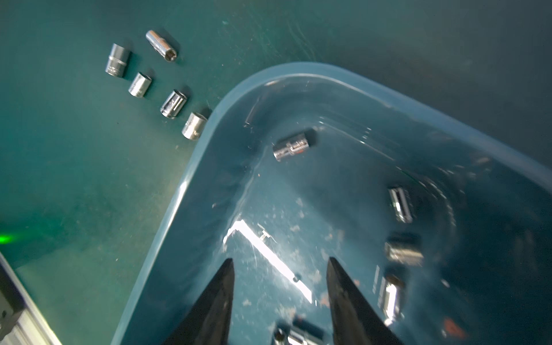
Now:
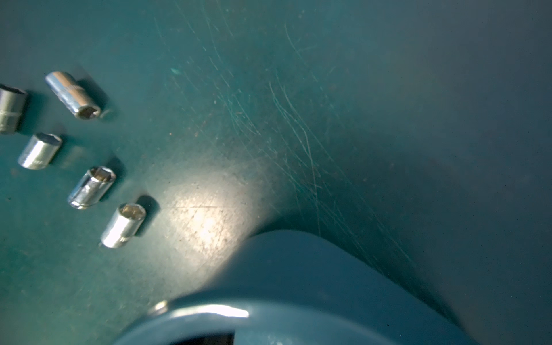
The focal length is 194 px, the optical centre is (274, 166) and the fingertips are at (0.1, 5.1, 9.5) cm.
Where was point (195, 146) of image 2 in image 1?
[239, 71]
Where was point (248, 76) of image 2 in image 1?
[273, 19]
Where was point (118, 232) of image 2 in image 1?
[192, 127]
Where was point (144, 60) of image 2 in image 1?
[204, 18]
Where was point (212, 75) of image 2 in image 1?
[249, 21]
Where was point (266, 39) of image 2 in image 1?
out of view
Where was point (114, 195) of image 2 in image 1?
[186, 112]
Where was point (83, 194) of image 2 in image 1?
[170, 106]
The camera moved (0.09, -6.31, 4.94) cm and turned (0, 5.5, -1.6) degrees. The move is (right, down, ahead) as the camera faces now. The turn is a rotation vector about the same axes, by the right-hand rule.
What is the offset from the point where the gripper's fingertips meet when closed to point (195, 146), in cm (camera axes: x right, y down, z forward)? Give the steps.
In image 1: (239, 71)
Lens distortion: small, but non-square pixels can throw off triangulation
Depth by eye: about 10.5 cm
Right of the camera = (x - centre x) * depth / focal length = (195 - 274) * 10.5 / 194 = -4.3 cm
Down from the camera = (y - centre y) * depth / focal length = (146 - 166) * 10.5 / 194 = -1.1 cm
Offset = (right, down, depth) - fingertips = (-4.3, -1.1, 10.5) - (0.1, 5.1, 9.5) = (-4.4, -6.2, 1.0) cm
Between the fingers? no
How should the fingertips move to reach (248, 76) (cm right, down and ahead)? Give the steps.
In image 1: (273, 19)
Lens distortion: small, but non-square pixels can throw off triangulation
Depth by eye: about 9.9 cm
Right of the camera: about -1.3 cm
Down from the camera: about -4.3 cm
Offset = (right, down, depth) - fingertips = (-1.3, -4.3, 9.9) - (0.1, 5.1, 9.5) = (-1.4, -9.4, 0.4) cm
Between the fingers? no
